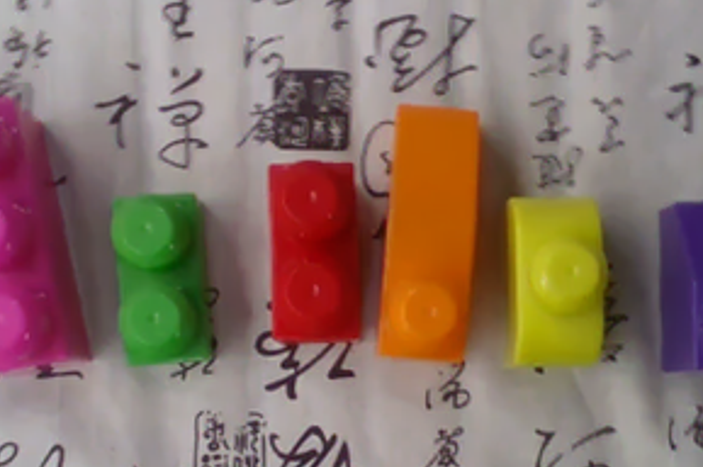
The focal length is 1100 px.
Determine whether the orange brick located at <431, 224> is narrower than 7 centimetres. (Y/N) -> Y
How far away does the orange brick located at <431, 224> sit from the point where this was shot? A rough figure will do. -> approximately 38 centimetres
